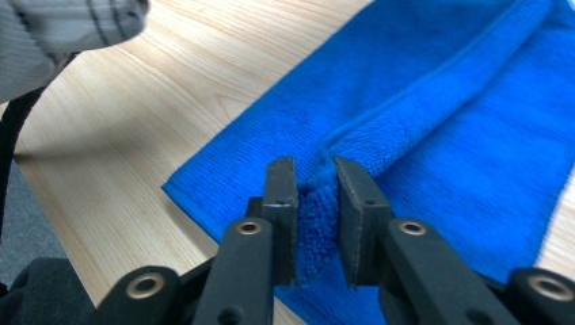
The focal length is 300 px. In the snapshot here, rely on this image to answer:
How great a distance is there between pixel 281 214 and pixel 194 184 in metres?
0.094

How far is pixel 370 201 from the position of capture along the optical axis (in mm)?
77

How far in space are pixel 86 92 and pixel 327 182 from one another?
0.234m

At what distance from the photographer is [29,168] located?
197 mm

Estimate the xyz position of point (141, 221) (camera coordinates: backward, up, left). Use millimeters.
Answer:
(-162, -33, 80)

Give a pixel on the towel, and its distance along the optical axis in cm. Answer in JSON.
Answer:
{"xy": [421, 115], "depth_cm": 15.2}

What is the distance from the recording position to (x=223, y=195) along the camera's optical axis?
147 mm

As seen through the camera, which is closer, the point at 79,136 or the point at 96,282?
the point at 96,282

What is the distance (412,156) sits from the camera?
15.9cm

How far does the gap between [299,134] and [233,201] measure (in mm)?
57

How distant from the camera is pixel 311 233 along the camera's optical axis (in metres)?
0.093

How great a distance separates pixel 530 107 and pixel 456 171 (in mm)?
59

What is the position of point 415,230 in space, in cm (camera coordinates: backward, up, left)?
(-6.9, -1.6, -3.0)

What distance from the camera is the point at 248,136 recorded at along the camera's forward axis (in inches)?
6.91

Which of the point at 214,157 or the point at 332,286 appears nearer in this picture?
the point at 332,286

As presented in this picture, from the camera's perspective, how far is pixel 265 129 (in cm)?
17.8

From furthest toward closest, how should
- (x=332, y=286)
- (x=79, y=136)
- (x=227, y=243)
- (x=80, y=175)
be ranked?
(x=79, y=136)
(x=80, y=175)
(x=332, y=286)
(x=227, y=243)

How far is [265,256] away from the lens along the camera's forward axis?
60 mm
